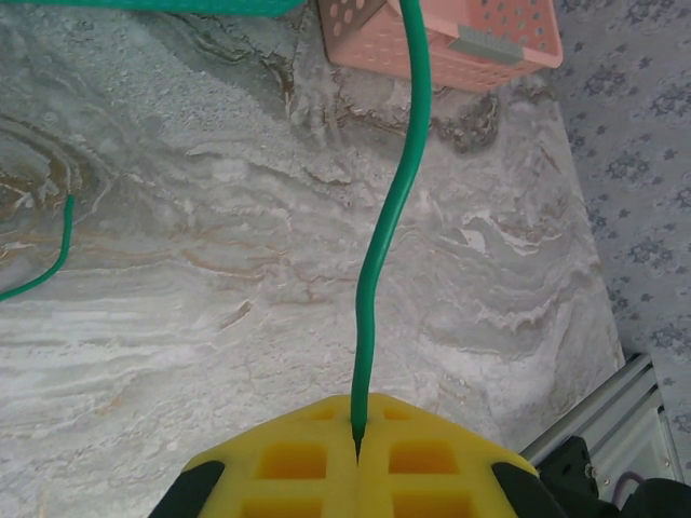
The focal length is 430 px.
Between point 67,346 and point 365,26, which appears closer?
point 67,346

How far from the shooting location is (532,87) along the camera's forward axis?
1.636ft

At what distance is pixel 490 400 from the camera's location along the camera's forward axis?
0.376 metres

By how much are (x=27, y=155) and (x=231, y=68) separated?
0.133 meters

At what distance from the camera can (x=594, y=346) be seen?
0.491m

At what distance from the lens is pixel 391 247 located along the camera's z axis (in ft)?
1.105

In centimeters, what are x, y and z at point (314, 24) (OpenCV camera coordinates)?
(-2.8, -18.4, 32.8)

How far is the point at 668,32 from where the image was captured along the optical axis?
0.486 m

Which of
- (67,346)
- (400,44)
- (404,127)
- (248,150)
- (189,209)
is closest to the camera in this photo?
(67,346)

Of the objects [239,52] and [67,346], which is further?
[239,52]

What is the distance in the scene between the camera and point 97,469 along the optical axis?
207 millimetres

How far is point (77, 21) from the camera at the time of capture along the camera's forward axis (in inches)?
9.15

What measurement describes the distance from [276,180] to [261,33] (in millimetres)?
108

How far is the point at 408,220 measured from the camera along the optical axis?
352mm

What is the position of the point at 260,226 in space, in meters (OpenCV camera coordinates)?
(-0.059, -0.022, 0.276)

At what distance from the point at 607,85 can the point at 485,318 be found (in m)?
0.384

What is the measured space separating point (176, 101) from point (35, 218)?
0.340 ft

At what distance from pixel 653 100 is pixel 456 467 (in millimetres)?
611

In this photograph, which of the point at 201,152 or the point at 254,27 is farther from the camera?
the point at 254,27

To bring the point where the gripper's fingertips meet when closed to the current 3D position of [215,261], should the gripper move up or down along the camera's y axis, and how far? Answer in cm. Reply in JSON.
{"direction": "up", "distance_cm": 3.4}

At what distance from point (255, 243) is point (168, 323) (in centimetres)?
7.1

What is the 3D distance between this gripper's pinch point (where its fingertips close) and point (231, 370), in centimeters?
17.8

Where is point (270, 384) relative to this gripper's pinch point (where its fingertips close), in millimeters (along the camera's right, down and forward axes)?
(-51, 43, 171)

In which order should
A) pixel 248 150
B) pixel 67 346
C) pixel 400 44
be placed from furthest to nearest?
1. pixel 400 44
2. pixel 248 150
3. pixel 67 346

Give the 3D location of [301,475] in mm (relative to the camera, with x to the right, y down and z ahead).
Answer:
(-8, 36, 70)

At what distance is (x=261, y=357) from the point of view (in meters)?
0.264

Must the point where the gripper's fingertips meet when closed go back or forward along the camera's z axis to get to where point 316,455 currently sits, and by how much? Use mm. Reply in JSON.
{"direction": "back", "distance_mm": 23}
